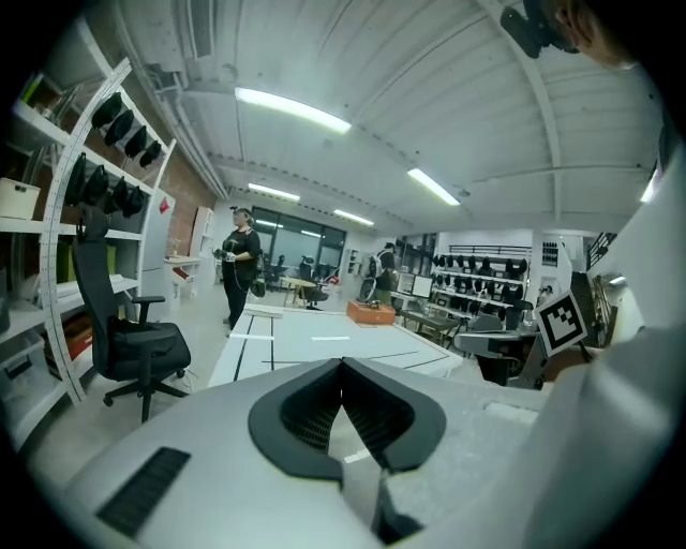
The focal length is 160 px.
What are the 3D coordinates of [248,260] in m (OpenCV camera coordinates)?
(-1.148, -0.191, 1.807)

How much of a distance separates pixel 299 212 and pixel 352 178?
7.323 feet

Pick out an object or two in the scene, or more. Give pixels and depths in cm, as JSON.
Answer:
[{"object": "orange case", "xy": [372, 312], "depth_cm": 84.0}]

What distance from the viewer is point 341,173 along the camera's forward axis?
2931 mm

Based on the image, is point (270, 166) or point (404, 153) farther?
point (270, 166)

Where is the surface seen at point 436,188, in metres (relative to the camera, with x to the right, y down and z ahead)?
(1.465, -1.361, 2.126)

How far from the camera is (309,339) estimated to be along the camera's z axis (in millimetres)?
541

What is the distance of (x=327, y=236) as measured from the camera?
4881 mm

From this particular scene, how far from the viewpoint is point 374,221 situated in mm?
4532

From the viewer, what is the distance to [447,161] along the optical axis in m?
1.86

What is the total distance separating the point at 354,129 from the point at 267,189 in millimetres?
2544

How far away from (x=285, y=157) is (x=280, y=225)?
89.09 inches

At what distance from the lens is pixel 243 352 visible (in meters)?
0.36

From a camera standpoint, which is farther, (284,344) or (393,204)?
(393,204)

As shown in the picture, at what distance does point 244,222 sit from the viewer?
179.1 centimetres

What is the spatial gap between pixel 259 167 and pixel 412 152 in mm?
3043

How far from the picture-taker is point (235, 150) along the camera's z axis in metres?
2.37

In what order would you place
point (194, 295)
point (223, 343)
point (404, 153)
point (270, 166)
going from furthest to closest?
point (270, 166) → point (194, 295) → point (404, 153) → point (223, 343)
